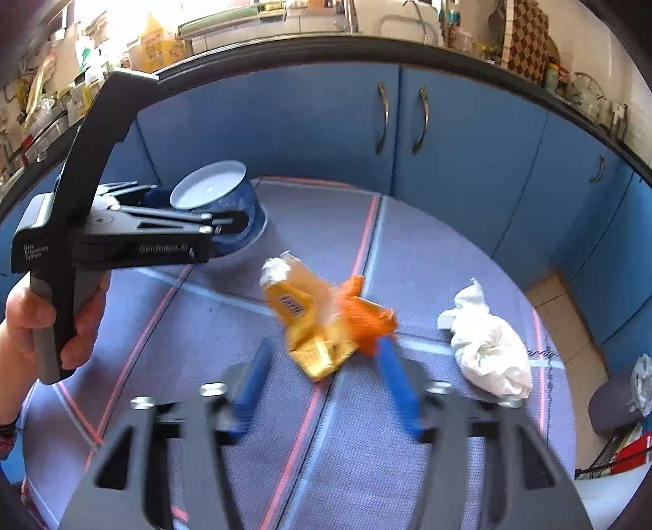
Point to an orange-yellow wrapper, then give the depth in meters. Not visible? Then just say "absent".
column 326, row 322, 0.15 metres
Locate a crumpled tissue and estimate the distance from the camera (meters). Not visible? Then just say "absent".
column 489, row 351, 0.12 metres
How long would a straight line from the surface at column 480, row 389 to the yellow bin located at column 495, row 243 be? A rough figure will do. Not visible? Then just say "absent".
absent
